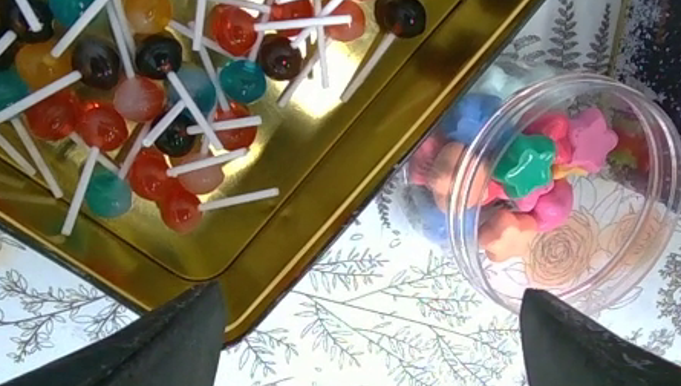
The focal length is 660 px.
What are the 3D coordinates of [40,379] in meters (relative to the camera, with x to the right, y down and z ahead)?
(-0.042, 0.026, 0.093)

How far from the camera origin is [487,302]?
0.286 metres

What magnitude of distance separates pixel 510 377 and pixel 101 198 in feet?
0.654

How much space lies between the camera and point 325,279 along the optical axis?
260 millimetres

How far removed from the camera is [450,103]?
0.639 ft

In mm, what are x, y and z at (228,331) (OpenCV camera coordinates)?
(-34, 43, 203)

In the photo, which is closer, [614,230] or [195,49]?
[195,49]

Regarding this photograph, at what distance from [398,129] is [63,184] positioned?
0.109 meters

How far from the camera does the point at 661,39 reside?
23.8 cm

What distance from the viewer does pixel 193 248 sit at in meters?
0.237

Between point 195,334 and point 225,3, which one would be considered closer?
point 195,334

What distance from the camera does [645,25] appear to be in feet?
0.808

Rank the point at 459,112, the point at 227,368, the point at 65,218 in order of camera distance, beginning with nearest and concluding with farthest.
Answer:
the point at 65,218 < the point at 459,112 < the point at 227,368

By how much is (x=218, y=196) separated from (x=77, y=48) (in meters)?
0.065

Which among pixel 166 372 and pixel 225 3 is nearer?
pixel 166 372

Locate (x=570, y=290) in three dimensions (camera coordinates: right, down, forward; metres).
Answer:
(0.105, 0.044, 0.293)

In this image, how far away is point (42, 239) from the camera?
0.584ft

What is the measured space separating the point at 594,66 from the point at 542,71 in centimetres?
3.0

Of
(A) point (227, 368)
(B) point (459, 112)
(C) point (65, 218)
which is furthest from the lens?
(A) point (227, 368)

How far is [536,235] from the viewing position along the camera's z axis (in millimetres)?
281

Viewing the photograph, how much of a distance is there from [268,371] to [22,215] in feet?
0.394

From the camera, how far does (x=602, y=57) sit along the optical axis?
0.867 feet

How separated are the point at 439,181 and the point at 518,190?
0.027 m
